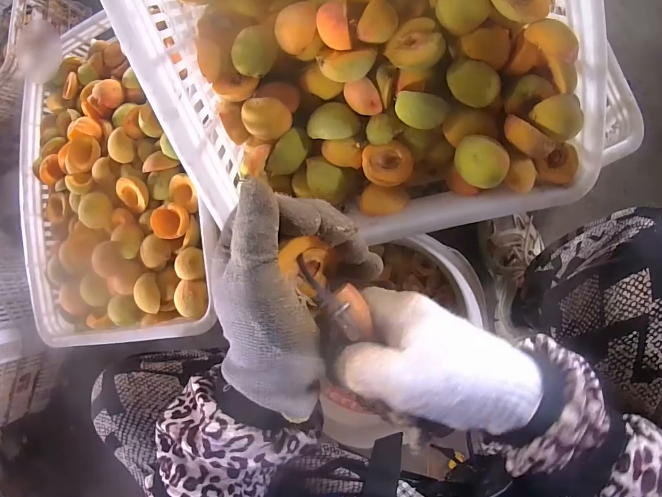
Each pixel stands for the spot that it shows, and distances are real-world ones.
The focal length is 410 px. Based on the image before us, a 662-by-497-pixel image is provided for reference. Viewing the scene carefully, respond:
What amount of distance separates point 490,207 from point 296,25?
0.234 m

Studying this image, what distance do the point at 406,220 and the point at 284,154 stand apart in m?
0.130

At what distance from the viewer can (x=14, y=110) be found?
2.268 feet

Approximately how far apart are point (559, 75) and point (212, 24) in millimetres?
325

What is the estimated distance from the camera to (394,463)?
0.367 m

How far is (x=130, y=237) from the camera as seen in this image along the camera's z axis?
18.95 inches

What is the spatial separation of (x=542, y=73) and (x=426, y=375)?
0.965ft

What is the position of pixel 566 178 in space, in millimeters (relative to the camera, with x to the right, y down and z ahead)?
(225, -71, 339)

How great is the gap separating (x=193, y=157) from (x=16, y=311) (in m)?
0.751

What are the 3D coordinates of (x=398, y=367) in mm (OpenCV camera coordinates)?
(35, 61, 201)

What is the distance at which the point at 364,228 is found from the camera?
361mm

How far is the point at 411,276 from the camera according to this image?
0.608 metres

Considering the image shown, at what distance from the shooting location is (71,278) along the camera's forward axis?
0.522 metres

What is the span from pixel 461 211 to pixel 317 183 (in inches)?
5.33

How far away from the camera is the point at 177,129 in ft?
0.959

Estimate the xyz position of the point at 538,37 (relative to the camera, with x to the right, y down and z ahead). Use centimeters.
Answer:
(16.9, -17.5, 26.8)

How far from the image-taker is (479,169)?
1.056 ft

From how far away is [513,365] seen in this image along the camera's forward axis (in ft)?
0.650
